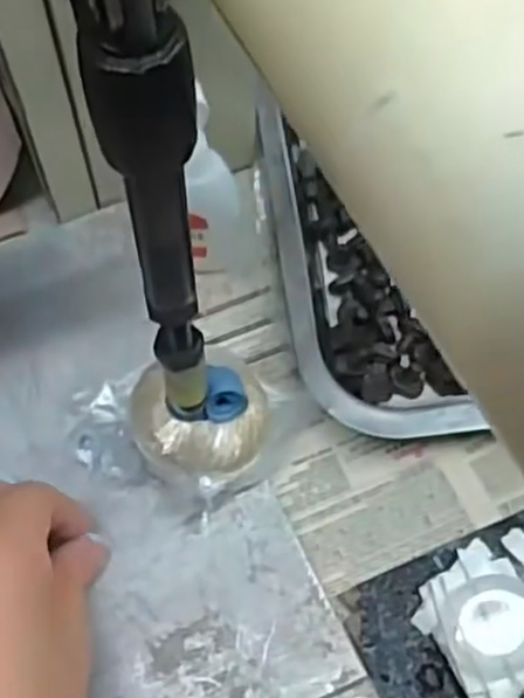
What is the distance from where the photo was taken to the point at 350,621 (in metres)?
0.325

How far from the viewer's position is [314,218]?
1.368ft

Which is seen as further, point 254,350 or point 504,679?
point 254,350

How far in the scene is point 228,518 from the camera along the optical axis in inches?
13.20

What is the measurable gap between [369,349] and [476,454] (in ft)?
0.214

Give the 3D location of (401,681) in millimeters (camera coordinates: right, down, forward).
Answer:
(53, 127, 313)

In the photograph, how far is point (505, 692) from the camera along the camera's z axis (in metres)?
0.303

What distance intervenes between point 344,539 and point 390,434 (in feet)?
0.158

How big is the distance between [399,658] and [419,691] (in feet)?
0.044

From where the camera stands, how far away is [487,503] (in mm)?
354

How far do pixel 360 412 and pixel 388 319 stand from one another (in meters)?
0.056

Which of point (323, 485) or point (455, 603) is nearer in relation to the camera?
point (455, 603)

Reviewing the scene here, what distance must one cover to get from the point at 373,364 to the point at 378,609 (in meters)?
0.109

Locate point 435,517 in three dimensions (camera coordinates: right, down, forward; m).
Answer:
(0.074, 0.072, 0.353)

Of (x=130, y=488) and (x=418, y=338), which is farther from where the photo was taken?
(x=418, y=338)

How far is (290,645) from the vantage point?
0.313m

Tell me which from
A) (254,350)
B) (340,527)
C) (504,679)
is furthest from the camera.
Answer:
(254,350)

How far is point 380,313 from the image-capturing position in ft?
1.273

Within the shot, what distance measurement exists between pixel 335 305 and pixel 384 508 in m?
0.099

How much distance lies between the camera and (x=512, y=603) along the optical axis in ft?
1.034

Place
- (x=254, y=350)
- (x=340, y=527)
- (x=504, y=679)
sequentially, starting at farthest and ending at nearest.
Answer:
(x=254, y=350)
(x=340, y=527)
(x=504, y=679)

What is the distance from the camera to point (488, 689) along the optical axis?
0.995 feet

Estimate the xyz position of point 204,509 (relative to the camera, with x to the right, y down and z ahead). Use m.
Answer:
(-0.024, 0.065, 0.334)
